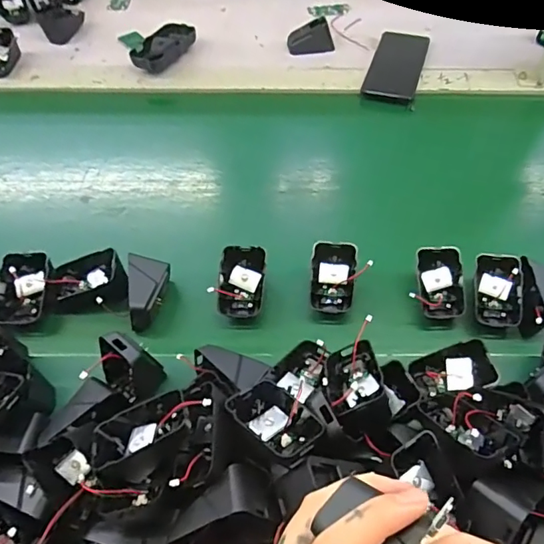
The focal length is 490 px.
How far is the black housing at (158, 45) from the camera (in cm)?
72.5
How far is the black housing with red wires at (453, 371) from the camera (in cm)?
42.2
